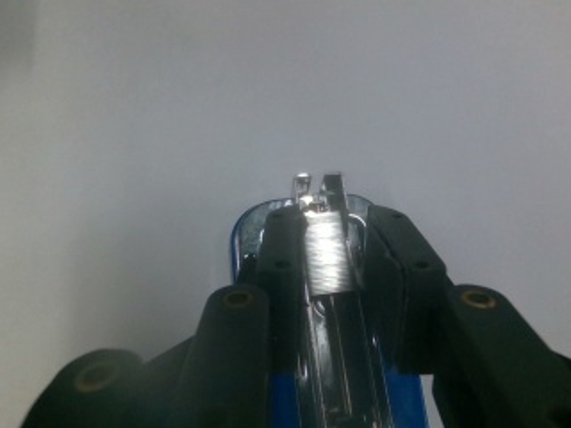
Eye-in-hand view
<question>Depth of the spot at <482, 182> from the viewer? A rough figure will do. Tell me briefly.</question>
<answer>Around 16 centimetres.</answer>
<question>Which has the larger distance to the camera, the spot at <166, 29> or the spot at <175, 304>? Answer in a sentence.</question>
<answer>I think the spot at <166, 29>.</answer>
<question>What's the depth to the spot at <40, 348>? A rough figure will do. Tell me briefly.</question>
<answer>Looks like 13 centimetres.</answer>
